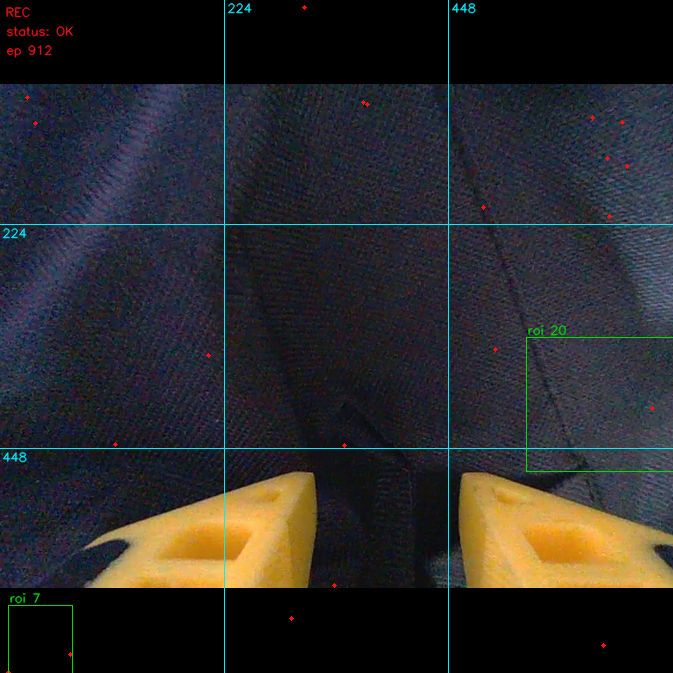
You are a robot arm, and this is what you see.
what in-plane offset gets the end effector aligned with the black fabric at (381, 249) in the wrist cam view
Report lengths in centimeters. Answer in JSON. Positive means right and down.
{"right_cm": -0.1, "down_cm": -3.9}
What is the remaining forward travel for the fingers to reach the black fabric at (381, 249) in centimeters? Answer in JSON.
{"value_cm": 2.0}
